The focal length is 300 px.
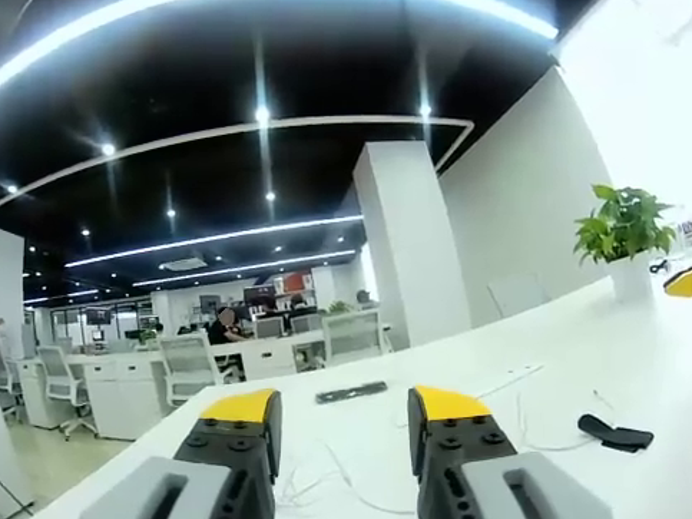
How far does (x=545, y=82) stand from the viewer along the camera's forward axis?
6.409 feet

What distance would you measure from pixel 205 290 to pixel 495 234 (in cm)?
460.9

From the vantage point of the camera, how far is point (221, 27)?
1.605m

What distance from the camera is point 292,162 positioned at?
11.581 ft

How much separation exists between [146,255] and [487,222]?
17.728 feet

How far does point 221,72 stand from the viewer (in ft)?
6.664

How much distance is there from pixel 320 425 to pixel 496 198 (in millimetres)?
3241

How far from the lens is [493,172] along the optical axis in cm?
299.2

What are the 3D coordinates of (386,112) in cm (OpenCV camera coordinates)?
(42.3, -151.8, 287.5)

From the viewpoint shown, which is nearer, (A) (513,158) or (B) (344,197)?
(A) (513,158)

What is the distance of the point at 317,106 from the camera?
105.01 inches

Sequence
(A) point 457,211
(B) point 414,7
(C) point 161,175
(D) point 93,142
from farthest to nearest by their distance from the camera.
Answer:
(A) point 457,211
(C) point 161,175
(D) point 93,142
(B) point 414,7

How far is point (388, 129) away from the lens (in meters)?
3.200

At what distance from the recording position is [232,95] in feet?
7.595

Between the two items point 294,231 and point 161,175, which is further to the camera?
point 294,231

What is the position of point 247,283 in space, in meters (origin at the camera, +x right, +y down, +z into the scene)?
(-1.712, 0.417, 5.076)

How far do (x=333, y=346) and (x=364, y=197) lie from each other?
1.798 meters

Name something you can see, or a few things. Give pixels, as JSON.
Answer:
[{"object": "bench", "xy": [668, 377]}]
